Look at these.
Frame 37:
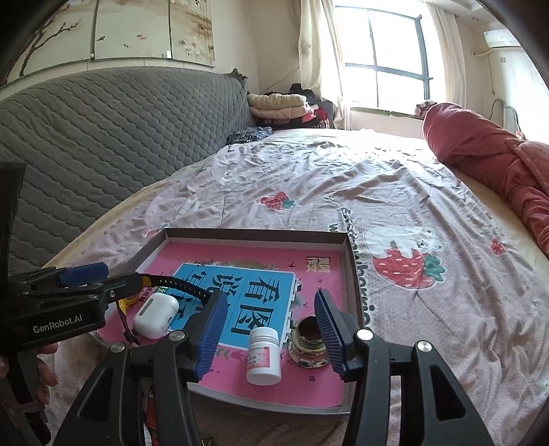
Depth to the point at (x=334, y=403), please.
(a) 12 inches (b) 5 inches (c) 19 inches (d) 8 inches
b
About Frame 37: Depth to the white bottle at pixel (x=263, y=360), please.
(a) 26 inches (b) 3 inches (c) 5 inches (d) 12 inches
c
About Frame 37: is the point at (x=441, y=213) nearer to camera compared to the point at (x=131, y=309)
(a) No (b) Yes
a
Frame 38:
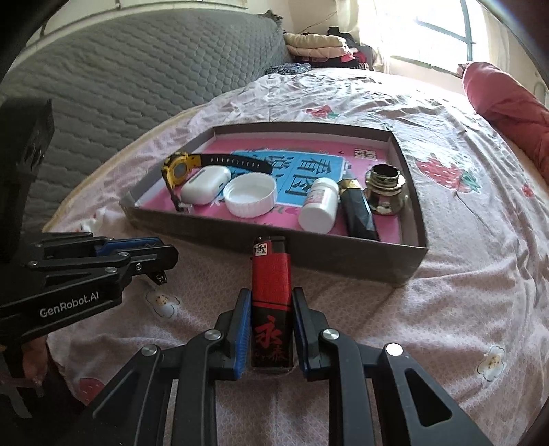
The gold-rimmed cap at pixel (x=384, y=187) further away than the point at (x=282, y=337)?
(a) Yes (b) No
a
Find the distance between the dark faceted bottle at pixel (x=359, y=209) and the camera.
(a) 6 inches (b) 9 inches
a
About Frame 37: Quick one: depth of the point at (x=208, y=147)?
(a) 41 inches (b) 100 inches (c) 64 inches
a
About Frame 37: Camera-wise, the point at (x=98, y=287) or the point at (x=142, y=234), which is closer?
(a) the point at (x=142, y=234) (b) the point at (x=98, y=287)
b
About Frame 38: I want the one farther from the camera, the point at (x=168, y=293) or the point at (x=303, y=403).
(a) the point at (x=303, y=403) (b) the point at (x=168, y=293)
b
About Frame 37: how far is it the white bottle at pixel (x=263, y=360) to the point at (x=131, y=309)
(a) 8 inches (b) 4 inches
a
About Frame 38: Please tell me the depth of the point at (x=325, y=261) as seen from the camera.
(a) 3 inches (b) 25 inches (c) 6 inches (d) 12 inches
c
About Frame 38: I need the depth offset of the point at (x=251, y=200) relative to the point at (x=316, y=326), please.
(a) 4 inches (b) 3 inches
a
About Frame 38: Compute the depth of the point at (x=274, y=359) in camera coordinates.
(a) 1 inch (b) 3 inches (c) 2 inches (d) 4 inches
d
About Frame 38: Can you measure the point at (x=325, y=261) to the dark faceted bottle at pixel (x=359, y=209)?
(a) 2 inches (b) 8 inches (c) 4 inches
a
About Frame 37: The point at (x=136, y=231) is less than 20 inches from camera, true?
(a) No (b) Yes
b
